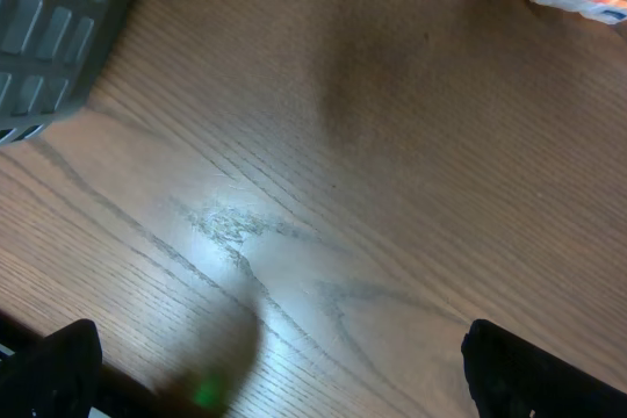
Aligning with the grey basket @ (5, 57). Lateral correction? Vertical correction (centimetres)? A rough figure will do. Reply in plain English. Answer: Lining up the fingers on the grey basket means moving them 11 centimetres to the left and 6 centimetres up.
Compute the depth of the grey basket in camera coordinates. (in centimetres) A rough figure will do. Reply in plain English. Answer: From the lens, the grey basket is about 16 centimetres away.
